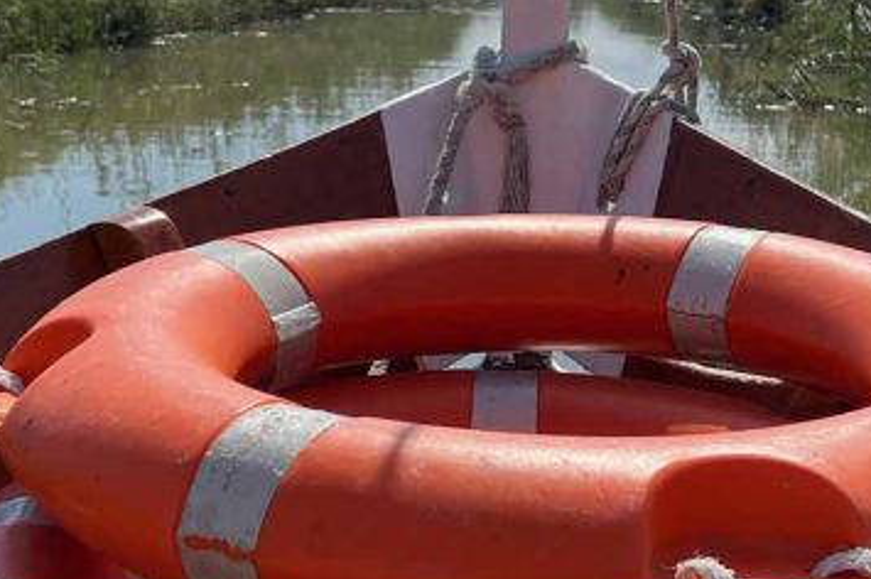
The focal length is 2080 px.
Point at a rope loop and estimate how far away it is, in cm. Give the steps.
Pixel: (506, 116)
Opposite edges: (440, 212), (545, 42)
Size in pixels = sqrt((545 - 440)**2 + (212 - 42)**2) = 200 px
Physical size ~ 22.7 cm
Distance = focal length * physical size / size in pixels = 2080 * 22.7 / 200 = 236.1 cm
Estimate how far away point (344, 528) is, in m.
1.219
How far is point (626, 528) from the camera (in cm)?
120.4
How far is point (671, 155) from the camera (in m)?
2.383
